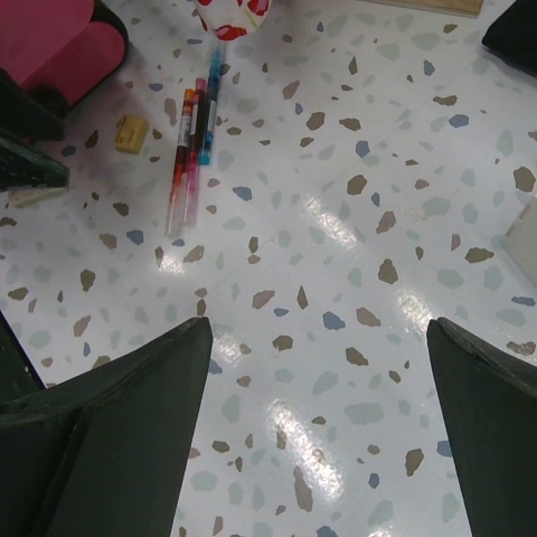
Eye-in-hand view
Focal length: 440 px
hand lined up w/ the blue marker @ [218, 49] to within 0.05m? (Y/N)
N.
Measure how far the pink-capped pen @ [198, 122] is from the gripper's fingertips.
30.7cm.
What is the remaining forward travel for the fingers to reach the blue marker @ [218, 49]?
34.8cm.
